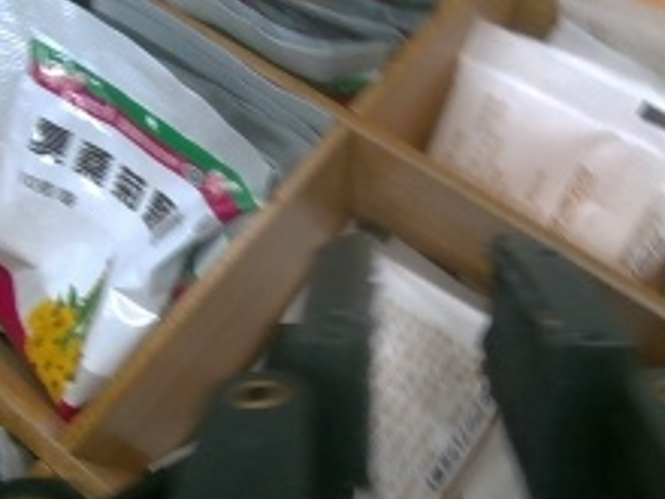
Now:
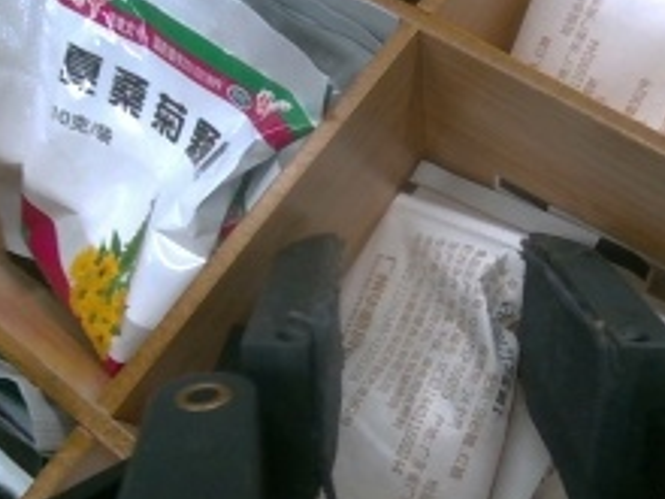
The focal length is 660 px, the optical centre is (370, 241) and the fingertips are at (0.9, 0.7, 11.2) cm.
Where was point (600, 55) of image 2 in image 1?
[504, 150]
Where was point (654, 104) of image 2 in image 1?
[548, 192]
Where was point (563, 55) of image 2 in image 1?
[475, 148]
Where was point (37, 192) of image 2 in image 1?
out of view
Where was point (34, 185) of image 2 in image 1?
out of view
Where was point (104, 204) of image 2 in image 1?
[63, 260]
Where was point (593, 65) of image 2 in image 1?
[499, 157]
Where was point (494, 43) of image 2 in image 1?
[412, 142]
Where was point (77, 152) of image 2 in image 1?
[40, 213]
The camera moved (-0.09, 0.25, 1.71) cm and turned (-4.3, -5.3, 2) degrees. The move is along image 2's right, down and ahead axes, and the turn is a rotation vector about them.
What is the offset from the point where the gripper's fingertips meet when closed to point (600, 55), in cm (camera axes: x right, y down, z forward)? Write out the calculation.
Match in image 1: (504, 150)
Lens distortion: small
Corrected for the turn = (504, 150) rotated by (4.3, 5.3, -2) degrees = (567, 90)
Parallax in y = 90 − 55 = 35 px
Pixels from centre = 90 − 241 = -151 px
Depth = (focal length × move down − pixels from centre × move ahead) ÷ parallax = (660 × 0.25 − (-151) × 1.71) ÷ 35 = (165 − (-258.21)) ÷ 35 = 423.21 ÷ 35 = 12.1 cm
Right of the camera = (x − centre x) × depth ÷ focal length = (600 − 370) × 12.1 ÷ 660 = 4.2 cm
Down from the camera = (y − centre y) × depth ÷ focal length = (55 − 241) × 12.1 ÷ 660 = -3.4 cm
Offset = (right, down, depth) − fingertips = (4.2, -3.4, 12.1) − (0.9, 0.7, 11.2) = (3.3, -4.1, 0.9) cm
Between the fingers? no
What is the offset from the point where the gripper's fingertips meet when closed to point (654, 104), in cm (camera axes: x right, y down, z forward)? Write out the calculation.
Match in image 1: (548, 192)
Lens distortion: small
Corrected for the turn = (548, 192) rotated by (4.3, 5.3, -2) degrees = (615, 132)
Parallax in x = 615 − 654 = -39 px
Pixels from centre = 615 − 370 = 245 px
Depth = (focal length × move right − pixels from centre × move ahead) ÷ parallax = (660 × (-0.09) − 245 × 1.71) ÷ (-39) = (-59.4 − 418.95) ÷ (-39) = -478.35 ÷ (-39) = 12.3 cm
Right of the camera = (x − centre x) × depth ÷ focal length = (654 − 370) × 12.3 ÷ 660 = 5.3 cm
Down from the camera = (y − centre y) × depth ÷ focal length = (104 − 241) × 12.3 ÷ 660 = -2.6 cm
Offset = (right, down, depth) − fingertips = (5.3, -2.6, 12.3) − (0.9, 0.7, 11.2) = (4.4, -3.3, 1.1) cm
Between the fingers? no
